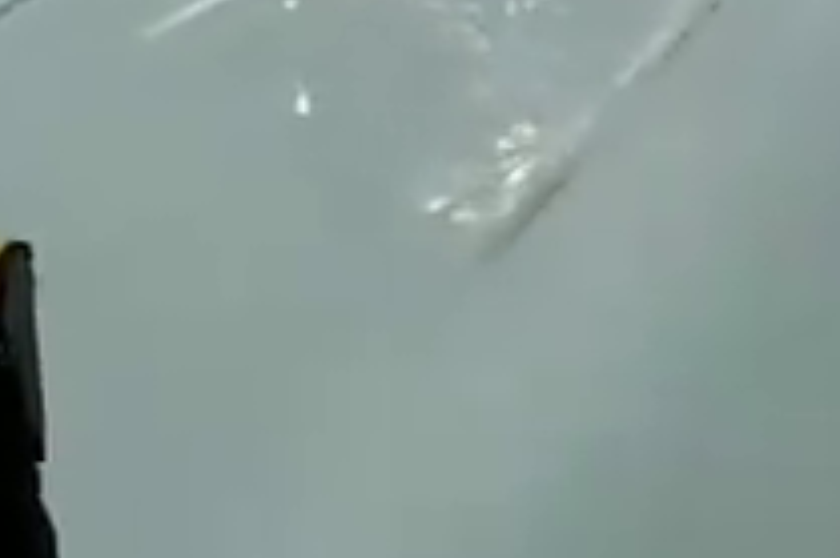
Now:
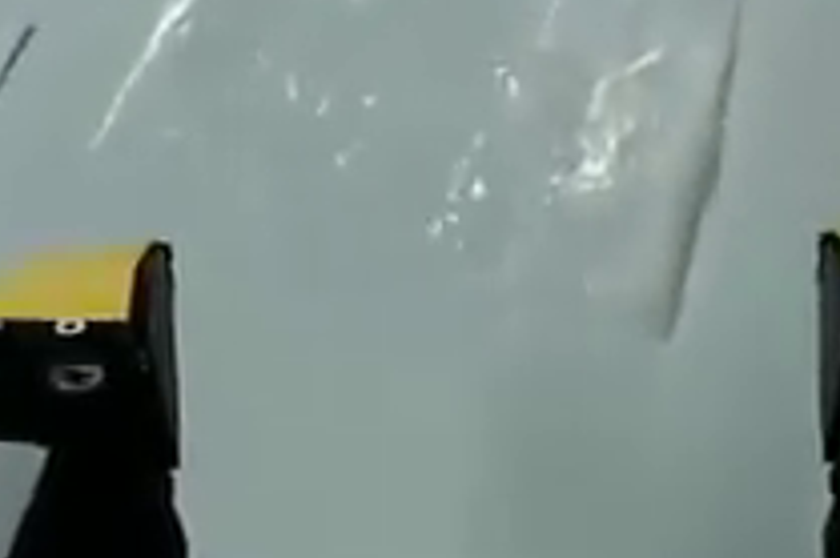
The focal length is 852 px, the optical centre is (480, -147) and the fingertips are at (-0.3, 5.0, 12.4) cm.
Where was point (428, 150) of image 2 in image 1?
[376, 125]
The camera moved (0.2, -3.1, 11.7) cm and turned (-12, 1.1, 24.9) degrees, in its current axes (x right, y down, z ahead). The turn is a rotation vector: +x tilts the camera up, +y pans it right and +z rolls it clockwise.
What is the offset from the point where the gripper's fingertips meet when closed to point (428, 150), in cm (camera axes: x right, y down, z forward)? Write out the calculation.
Match in image 1: (376, 125)
Lens distortion: small
With the camera's turn undone = (376, 125) rotated by (12, -1.1, -24.9) degrees = (447, -36)
Parallax in y = -36 - 150 = -186 px
Pixels from centre = -36 - (-147) = 111 px
Depth = (focal length × move down - pixels from centre × move ahead) / parallax = (852 × (-3.1) - 111 × 11.7) / (-186) = (-2641.2 - 1298.7) / (-186) = -3939.9 / (-186) = 21.2 cm
Right of the camera ≈ -1.4 cm
Down from the camera ≈ 7.8 cm
From the fingertips = (right, down, depth) - fingertips = (-1.4, 7.8, 21.2) - (-0.3, 5.0, 12.4) = (-1.1, 2.8, 8.8) cm
Between the fingers? no
